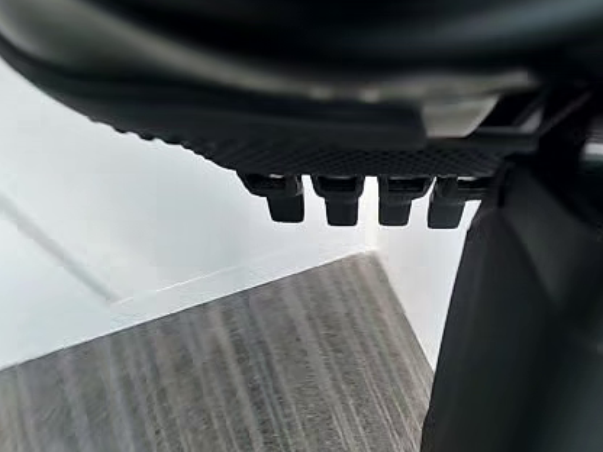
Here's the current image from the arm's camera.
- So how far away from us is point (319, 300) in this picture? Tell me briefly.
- Point (319, 300) is at a depth of 68.0 centimeters.
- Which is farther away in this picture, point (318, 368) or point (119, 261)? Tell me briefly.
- As for point (318, 368) and point (119, 261), the farther away is point (318, 368).
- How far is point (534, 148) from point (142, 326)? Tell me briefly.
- The distance from point (534, 148) to point (142, 326) is 68.2 centimeters.
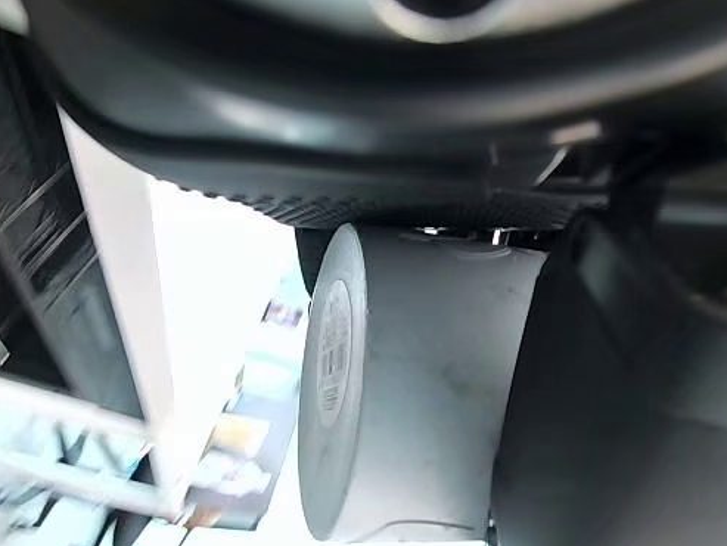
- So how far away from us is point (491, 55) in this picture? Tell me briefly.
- Point (491, 55) is at a depth of 4.6 centimeters.
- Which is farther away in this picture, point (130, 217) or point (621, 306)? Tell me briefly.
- As for point (130, 217) and point (621, 306), the farther away is point (130, 217).
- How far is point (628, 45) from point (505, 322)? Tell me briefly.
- The distance from point (628, 45) to point (505, 322) is 4.2 centimeters.
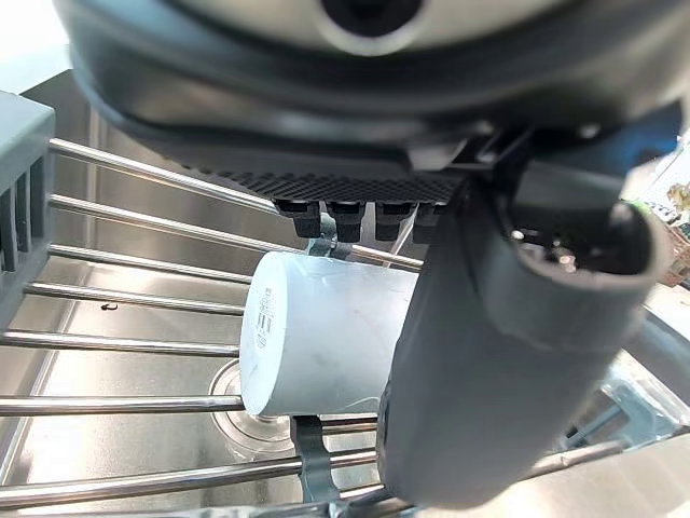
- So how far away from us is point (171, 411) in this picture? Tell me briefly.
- Point (171, 411) is at a depth of 14.3 centimeters.
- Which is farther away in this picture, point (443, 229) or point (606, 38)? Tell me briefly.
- As for point (443, 229) and point (606, 38), the farther away is point (443, 229).
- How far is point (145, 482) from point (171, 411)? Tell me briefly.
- The distance from point (145, 482) to point (171, 411) is 2.7 centimeters.
